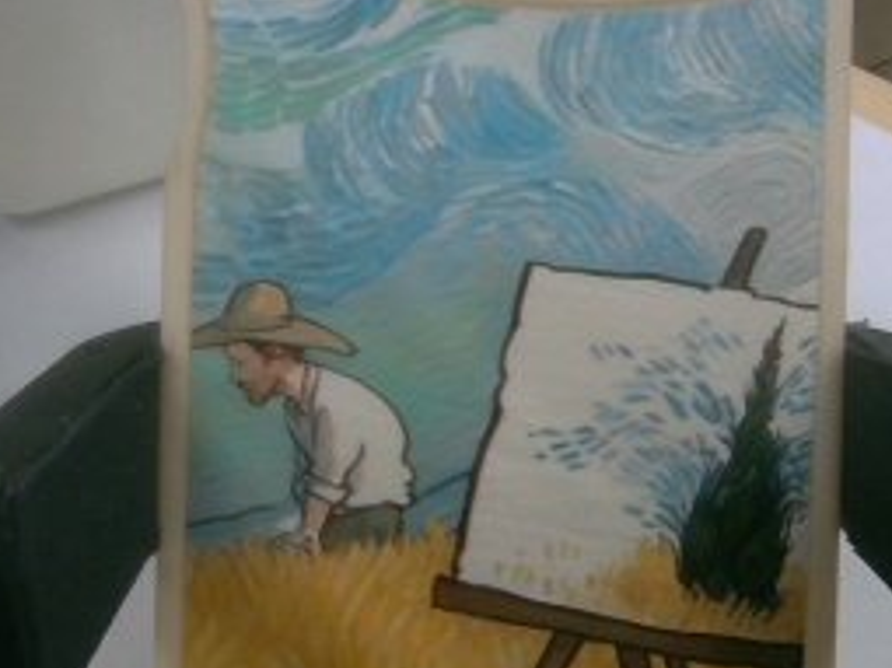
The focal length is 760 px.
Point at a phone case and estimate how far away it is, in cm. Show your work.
Pixel: (508, 173)
Edge pixels: (164, 297), (839, 309)
Size in pixels = √((839 − 164)² + (309 − 297)²) = 675 px
Actual size ≈ 7.0 cm
Depth = focal length × actual size ÷ size in pixels = 760 × 7.0 ÷ 675 = 7.9 cm
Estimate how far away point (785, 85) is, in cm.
7.9
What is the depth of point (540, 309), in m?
0.08
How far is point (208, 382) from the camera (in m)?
0.08
